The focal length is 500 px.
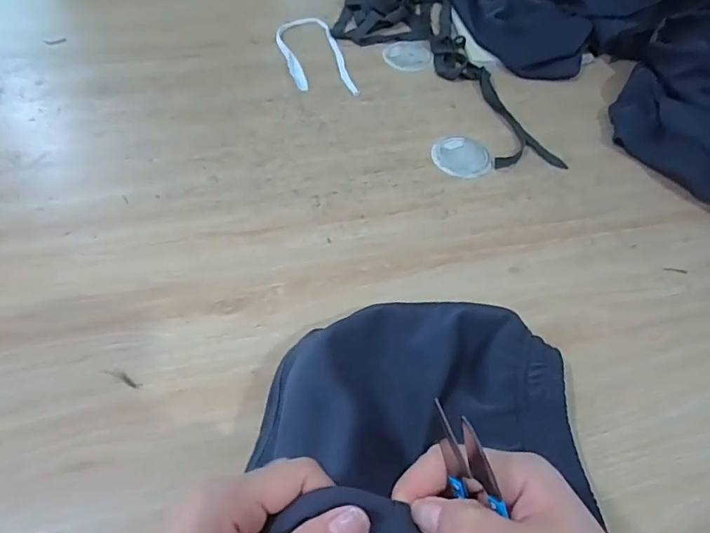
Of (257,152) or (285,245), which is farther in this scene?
(257,152)

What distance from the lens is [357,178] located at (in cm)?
53.4

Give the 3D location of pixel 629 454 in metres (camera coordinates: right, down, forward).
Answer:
(0.210, 0.144, 0.385)

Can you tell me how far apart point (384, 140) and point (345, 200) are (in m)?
0.107

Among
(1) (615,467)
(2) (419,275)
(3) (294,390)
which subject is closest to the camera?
(3) (294,390)

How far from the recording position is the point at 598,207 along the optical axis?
0.537 meters

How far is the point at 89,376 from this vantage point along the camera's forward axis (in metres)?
0.392

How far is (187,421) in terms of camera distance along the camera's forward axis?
37.8 cm

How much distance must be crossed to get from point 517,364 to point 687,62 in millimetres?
499

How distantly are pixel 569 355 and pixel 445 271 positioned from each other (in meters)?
0.129

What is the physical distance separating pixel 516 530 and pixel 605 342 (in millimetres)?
286

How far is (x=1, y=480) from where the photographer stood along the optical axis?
34.3 centimetres

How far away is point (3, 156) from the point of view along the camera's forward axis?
524mm

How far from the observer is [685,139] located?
56.2 cm

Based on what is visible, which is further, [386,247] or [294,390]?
[386,247]

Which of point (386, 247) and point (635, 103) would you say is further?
point (635, 103)

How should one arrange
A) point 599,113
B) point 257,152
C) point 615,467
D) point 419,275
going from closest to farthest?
point 615,467, point 419,275, point 257,152, point 599,113

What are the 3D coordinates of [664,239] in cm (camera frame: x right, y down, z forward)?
(31.9, -2.8, 52.0)

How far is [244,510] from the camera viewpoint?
200 mm

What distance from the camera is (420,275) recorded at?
46.8 cm

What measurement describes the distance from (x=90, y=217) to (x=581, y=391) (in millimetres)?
471

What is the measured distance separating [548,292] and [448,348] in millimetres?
146

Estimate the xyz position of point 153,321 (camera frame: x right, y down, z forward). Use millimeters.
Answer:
(-170, 47, 426)
